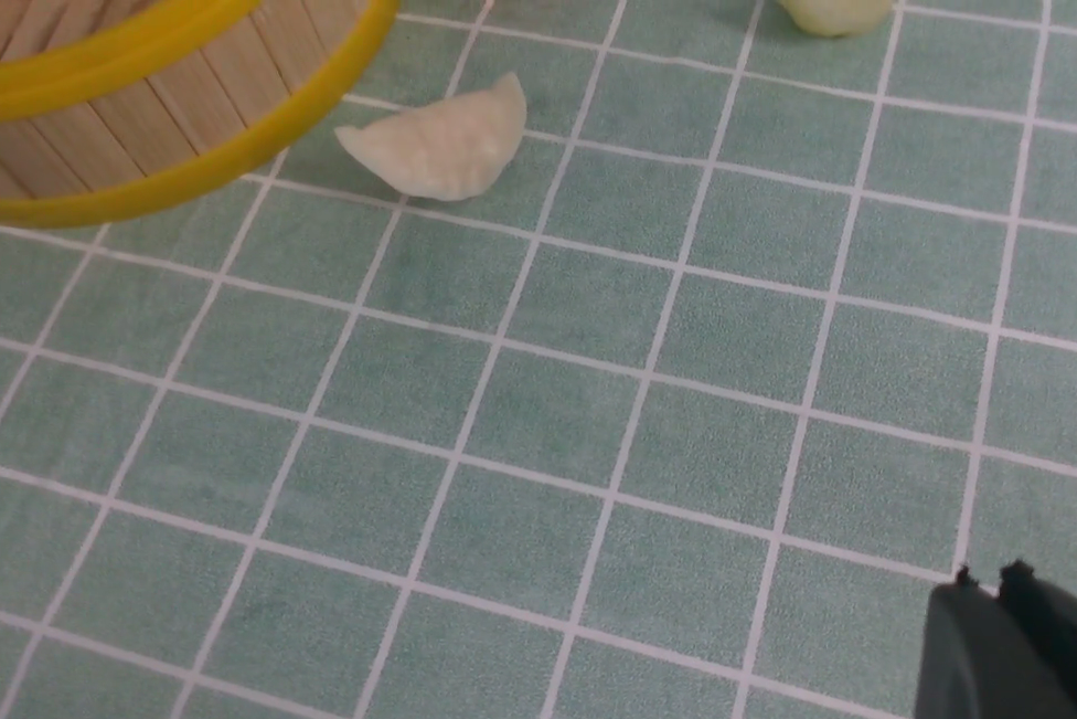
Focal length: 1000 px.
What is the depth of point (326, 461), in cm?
30.8
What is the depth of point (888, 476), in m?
0.288
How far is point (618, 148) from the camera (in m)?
0.345
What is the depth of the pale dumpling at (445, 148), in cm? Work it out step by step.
Physical span ≈ 5.2 cm
Opposite edges: (373, 172), (524, 123)
Span in the image = √((524 − 373)² + (172 − 123)²) = 159 px
Distance from the camera = focal length × physical span / span in the image = 1000 × 5.2 / 159 = 32.7 cm
